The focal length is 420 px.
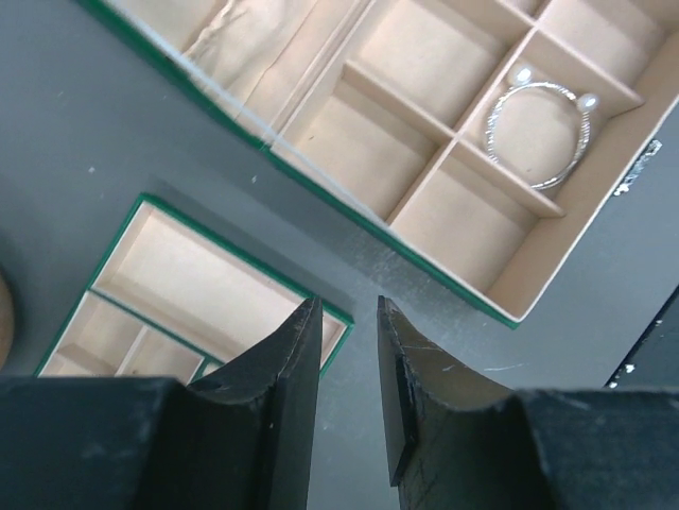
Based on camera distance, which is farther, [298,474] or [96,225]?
[96,225]

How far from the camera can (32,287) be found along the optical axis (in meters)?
0.274

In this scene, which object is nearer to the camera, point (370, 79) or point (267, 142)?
point (267, 142)

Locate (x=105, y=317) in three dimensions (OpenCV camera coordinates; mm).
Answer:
(-159, 41, 273)

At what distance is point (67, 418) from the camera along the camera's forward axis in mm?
33

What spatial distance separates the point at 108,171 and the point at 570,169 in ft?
1.002

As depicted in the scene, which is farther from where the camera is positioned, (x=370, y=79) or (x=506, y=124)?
(x=506, y=124)

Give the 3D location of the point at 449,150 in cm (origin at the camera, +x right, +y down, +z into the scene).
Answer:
(6.1, -6.2, 24.3)

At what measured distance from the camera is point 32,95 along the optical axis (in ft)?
0.872

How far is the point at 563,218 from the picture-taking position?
0.248 meters

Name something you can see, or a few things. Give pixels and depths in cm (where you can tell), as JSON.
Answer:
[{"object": "box", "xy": [350, 209]}, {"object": "small green tray", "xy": [191, 276], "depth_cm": 27.4}]

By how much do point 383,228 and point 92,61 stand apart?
221mm

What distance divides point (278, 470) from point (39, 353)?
0.946ft

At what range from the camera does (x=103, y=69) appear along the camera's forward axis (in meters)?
0.266

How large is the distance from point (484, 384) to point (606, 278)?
0.267 m

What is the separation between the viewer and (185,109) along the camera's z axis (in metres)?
0.270

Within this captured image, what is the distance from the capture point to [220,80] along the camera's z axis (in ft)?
0.593

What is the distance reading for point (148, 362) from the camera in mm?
276
